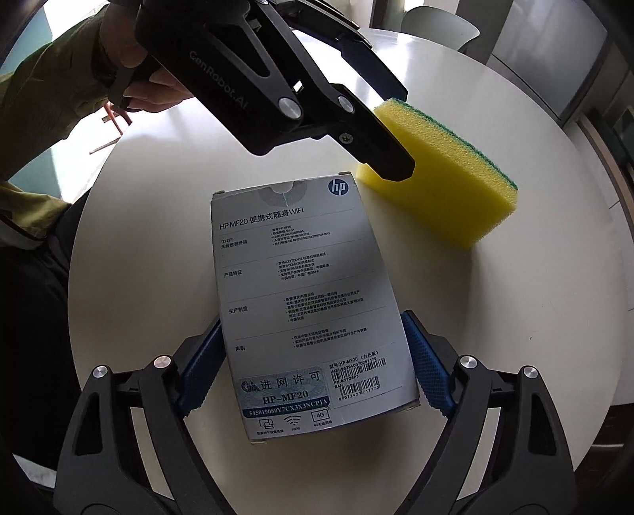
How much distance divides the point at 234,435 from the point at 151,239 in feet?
0.523

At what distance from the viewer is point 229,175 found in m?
0.189

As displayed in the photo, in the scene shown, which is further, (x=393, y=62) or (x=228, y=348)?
(x=393, y=62)

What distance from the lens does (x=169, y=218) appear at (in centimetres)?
17.4

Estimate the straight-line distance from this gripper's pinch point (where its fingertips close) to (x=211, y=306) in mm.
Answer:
73

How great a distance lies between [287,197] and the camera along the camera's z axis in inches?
4.83

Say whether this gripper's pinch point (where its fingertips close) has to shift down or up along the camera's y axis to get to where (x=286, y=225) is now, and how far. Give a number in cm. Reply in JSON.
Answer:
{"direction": "up", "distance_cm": 4.8}

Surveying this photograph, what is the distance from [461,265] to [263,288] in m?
0.147

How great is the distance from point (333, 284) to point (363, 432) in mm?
104

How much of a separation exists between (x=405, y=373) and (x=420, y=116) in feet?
0.503

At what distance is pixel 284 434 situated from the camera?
0.263 ft

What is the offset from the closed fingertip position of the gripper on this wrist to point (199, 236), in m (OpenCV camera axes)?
(-0.088, -0.047, 0.039)

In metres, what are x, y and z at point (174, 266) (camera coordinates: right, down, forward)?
(-0.105, 0.012, 0.159)

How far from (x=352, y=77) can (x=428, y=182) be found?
0.687 feet

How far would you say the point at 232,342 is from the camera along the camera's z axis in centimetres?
9.4

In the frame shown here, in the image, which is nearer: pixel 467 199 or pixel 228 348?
pixel 228 348

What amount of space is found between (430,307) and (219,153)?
215 millimetres

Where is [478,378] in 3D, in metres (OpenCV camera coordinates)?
(0.057, 0.045, 0.062)

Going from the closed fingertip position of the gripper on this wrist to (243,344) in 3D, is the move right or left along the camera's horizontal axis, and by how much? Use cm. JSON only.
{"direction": "left", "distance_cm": 3.2}

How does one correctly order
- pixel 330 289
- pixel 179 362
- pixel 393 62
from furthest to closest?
pixel 393 62 → pixel 330 289 → pixel 179 362

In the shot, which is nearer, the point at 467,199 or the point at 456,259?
the point at 467,199

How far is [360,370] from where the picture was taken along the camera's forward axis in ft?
0.308

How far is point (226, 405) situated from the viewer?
0.126m

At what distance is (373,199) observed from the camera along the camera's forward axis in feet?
0.597

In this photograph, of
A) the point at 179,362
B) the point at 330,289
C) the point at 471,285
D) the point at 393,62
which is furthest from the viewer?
the point at 393,62

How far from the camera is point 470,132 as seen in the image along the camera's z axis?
0.735 feet

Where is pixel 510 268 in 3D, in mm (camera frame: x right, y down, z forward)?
(171, 16, 163)
